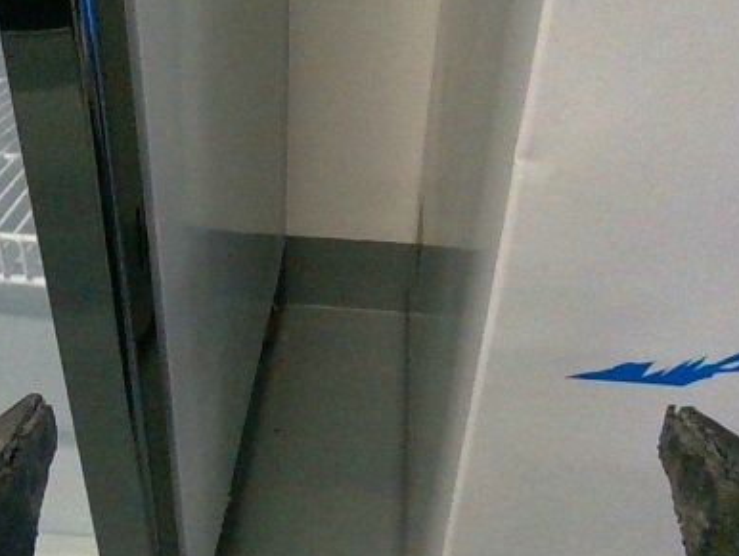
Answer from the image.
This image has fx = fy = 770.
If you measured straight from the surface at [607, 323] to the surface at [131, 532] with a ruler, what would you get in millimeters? Roughly 273 millimeters
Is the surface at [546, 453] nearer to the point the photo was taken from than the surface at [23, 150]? No
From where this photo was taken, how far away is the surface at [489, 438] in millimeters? Roughly 340 millimeters
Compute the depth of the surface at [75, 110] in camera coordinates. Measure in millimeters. Roughly 267 millimeters
